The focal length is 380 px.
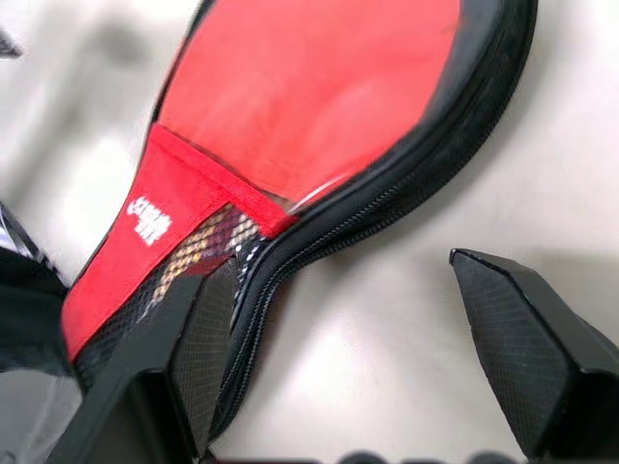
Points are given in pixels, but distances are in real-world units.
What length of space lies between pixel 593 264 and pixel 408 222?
2.32 inches

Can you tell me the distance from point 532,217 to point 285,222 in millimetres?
86

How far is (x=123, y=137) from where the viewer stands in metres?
0.267

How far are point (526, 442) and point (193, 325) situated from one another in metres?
0.066

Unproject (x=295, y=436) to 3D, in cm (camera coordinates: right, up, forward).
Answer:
(-0.3, -8.2, 15.0)

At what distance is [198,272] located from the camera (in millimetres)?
82

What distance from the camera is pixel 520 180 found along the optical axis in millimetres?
132

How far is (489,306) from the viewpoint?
85 mm

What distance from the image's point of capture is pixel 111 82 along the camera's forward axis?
0.966 ft

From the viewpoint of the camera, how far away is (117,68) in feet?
0.971

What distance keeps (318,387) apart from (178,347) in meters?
0.101

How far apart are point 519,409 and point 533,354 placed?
0.043 ft

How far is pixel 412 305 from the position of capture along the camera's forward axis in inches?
5.48

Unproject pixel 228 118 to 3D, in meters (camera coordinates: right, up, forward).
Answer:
(-0.037, 0.055, 0.185)

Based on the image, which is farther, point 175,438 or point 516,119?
point 516,119

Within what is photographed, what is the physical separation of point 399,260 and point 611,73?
0.094m

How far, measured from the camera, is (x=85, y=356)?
0.644ft

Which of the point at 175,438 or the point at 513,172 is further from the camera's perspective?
the point at 513,172

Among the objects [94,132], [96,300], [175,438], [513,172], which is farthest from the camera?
[94,132]

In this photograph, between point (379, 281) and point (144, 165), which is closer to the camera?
point (379, 281)

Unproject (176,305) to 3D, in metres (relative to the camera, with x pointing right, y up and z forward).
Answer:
(-0.024, -0.014, 0.071)

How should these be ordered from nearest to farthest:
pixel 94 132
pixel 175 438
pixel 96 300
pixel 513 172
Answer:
pixel 175 438 → pixel 513 172 → pixel 96 300 → pixel 94 132

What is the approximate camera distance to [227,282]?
95 mm
